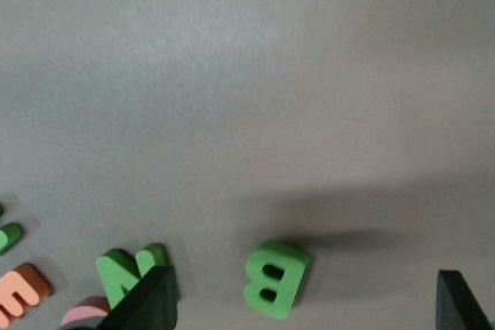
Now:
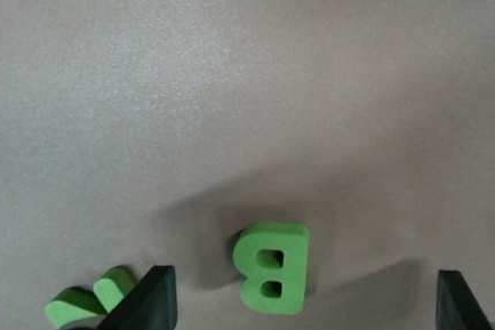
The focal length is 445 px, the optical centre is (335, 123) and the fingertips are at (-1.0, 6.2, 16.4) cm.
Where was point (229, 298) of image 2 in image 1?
[234, 292]
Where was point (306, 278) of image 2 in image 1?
[296, 293]
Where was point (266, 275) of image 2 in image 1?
[267, 283]
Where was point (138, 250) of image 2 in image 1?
[176, 236]
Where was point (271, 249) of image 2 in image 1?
[275, 265]
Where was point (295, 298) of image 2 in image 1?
[284, 307]
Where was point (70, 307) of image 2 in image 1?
[115, 265]
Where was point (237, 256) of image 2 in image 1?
[248, 262]
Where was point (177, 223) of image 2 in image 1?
[210, 223]
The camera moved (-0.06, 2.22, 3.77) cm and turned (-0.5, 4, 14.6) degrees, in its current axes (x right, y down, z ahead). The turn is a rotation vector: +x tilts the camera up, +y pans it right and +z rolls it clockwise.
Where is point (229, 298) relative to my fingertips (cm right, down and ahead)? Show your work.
Match in image 1: (234, 292)
Lens distortion: small
Corrected for the turn = (234, 292) rotated by (0.5, -4, -14.6) degrees = (248, 314)
Parallax in x = 248 − 229 = 19 px
Pixels from centre = 248 − 335 = -87 px
Depth = (focal length × move right − pixels from centre × move ahead) ÷ parallax = (445 × (-0.06) − (-87) × 3.77) ÷ 19 = (-26.7 − (-327.99)) ÷ 19 = 301.29 ÷ 19 = 15.9 cm
Right of the camera = (x − centre x) × depth ÷ focal length = (229 − 335) × 15.9 ÷ 445 = -3.8 cm
Down from the camera = (y − centre y) × depth ÷ focal length = (298 − 123) × 15.9 ÷ 445 = 6.3 cm
Offset = (right, down, depth) − fingertips = (-3.8, 6.3, 15.9) − (-1.0, 6.2, 16.4) = (-2.8, 0.1, -0.5) cm
If I closed now, would that point be between the fingertips? maybe
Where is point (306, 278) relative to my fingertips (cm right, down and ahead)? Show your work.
Match in image 1: (296, 293)
Lens distortion: small
Corrected for the turn = (296, 293) rotated by (0.5, -4, -14.6) degrees = (309, 298)
Parallax in y = 298 − 278 = 20 px
Pixels from centre = 298 − 123 = 175 px
Depth = (focal length × move down − pixels from centre × move ahead) ÷ parallax = (445 × 2.22 − 175 × 3.77) ÷ 20 = (987.9 − 659.75) ÷ 20 = 328.15 ÷ 20 = 16.4 cm
Right of the camera = (x − centre x) × depth ÷ focal length = (306 − 335) × 16.4 ÷ 445 = -1.1 cm
Down from the camera = (y − centre y) × depth ÷ focal length = (278 − 123) × 16.4 ÷ 445 = 5.7 cm
Offset = (right, down, depth) − fingertips = (-1.1, 5.7, 16.4) − (-1.0, 6.2, 16.4) = (-0.1, -0.5, 0.0) cm
If I closed now, would that point be between the fingertips? yes
